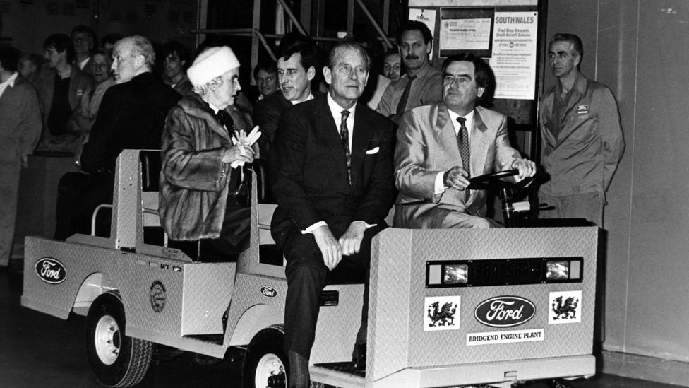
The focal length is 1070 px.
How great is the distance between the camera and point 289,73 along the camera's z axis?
646cm

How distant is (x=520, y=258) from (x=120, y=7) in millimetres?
11681

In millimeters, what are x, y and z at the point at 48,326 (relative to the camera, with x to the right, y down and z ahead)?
(-2242, 1005, 8094)

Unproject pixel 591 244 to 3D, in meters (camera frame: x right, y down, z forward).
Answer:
(1.18, 0.24, 5.09)

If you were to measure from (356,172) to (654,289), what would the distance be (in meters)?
2.52

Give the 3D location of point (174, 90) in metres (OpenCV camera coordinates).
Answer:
(-1.13, -0.68, 7.07)

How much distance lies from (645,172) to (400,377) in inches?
118

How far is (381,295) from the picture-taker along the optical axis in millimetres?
4609

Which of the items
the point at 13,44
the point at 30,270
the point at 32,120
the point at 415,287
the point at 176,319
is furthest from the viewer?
the point at 13,44

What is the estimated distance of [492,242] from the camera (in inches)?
190

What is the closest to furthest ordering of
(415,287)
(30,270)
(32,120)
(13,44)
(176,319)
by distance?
1. (415,287)
2. (176,319)
3. (30,270)
4. (32,120)
5. (13,44)

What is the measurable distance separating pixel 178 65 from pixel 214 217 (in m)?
3.74

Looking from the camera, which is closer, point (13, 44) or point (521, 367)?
point (521, 367)

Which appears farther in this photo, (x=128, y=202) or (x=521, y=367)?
(x=128, y=202)

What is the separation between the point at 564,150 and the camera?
7082 mm

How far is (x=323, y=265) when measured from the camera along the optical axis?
5066mm

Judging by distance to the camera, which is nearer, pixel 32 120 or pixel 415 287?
pixel 415 287

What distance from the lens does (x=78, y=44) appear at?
36.4 feet

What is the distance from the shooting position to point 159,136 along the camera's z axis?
6.88 metres

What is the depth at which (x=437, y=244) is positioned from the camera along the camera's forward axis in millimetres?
4680

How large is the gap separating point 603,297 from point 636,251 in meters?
0.40

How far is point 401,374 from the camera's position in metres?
4.62

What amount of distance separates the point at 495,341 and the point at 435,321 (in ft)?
1.13
